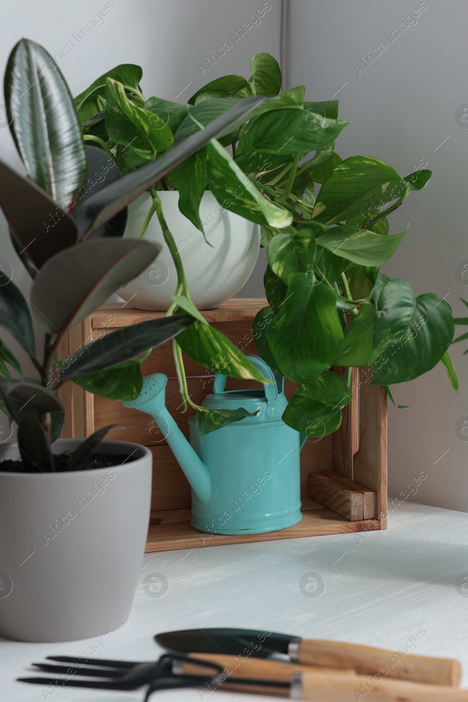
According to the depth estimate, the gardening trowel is 84.2 cm from the camera.
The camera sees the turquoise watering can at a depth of 111.7 cm.
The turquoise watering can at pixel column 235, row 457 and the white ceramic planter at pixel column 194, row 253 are 24.0 cm apart.
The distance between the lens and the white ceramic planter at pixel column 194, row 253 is 108.2 cm.
